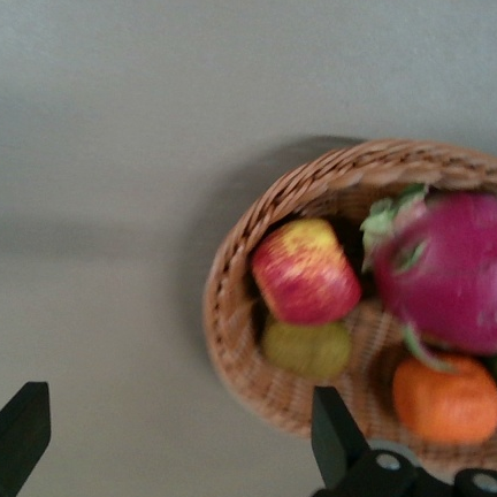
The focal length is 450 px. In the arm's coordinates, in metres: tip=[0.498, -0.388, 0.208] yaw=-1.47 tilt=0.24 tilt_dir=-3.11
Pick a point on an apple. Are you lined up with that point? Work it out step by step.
Apple: pixel (306, 281)
Going straight down, the gripper lands at: (200, 237)
Error right in the image ≈ 0.069 m
Error up in the image ≈ -0.002 m
Image right, in the arm's axes = (cos(yaw), sin(yaw)) = (cos(-1.47), sin(-1.47)) = (0.101, -0.995)
Image up, in the arm's axes = (-sin(yaw), cos(yaw)) = (0.995, 0.101)
Move = error right × image right + error up × image up = 0.069 × (0.101, -0.995) + (-0.002) × (0.995, 0.101) = (0.005, -0.069) m
Goal = tip + move = (0.498, -0.388) + (0.005, -0.069) = (0.503, -0.457) m
Distance to move = √(0.005² + (-0.069)²) = 0.069 m
Lined up (within 0.02 m)? 0.069 ≥ 0.02, so no
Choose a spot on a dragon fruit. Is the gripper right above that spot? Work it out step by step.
Dragon fruit: pixel (473, 278)
Going straight down, the gripper lands at: (200, 237)
Error right in the image ≈ 0.162 m
Error up in the image ≈ 0.007 m (measured in the arm's xy plane; from this camera angle, the point appears below the landing spot)
Image right, in the arm's axes = (cos(yaw), sin(yaw)) = (cos(-1.47), sin(-1.47)) = (0.101, -0.995)
Image up, in the arm's axes = (-sin(yaw), cos(yaw)) = (0.995, 0.101)
Move = error right × image right + error up × image up = 0.162 × (0.101, -0.995) + 0.007 × (0.995, 0.101) = (0.023, -0.160) m
Goal = tip + move = (0.498, -0.388) + (0.023, -0.160) = (0.521, -0.548) m
Distance to move = √(0.023² + (-0.160)²) = 0.162 m
Lined up (within 0.02 m)? 0.162 ≥ 0.02, so no
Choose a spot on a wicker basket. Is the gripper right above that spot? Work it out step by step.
Wicker basket: pixel (342, 200)
Going straight down, the gripper lands at: (200, 237)
Error right in the image ≈ 0.107 m
Error up in the image ≈ 0.033 m
Image right, in the arm's axes = (cos(yaw), sin(yaw)) = (cos(-1.47), sin(-1.47)) = (0.101, -0.995)
Image up, in the arm's axes = (-sin(yaw), cos(yaw)) = (0.995, 0.101)
Move = error right × image right + error up × image up = 0.107 × (0.101, -0.995) + 0.033 × (0.995, 0.101) = (0.044, -0.103) m
Goal = tip + move = (0.498, -0.388) + (0.044, -0.103) = (0.542, -0.491) m
Distance to move = √(0.044² + (-0.103)²) = 0.112 m
Lined up (within 0.02 m)? 0.112 ≥ 0.02, so no
